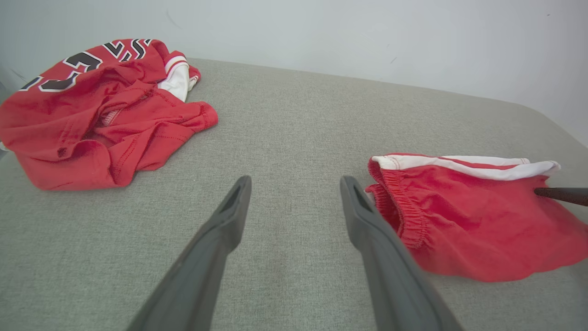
> Are the camera and the jersey near (96, 115) separated by more than 57cm? True or false?
False.
> What is the direct line distance between the jersey near (96, 115) and the surface at (509, 117)?
About 70.2cm.
> Which object lies further away from the lens, the surface at (167, 225) or the surface at (122, 27)?
The surface at (122, 27).
> How far back from the surface at (244, 294) is the surface at (200, 132) along the optical axis?
About 9.3cm.
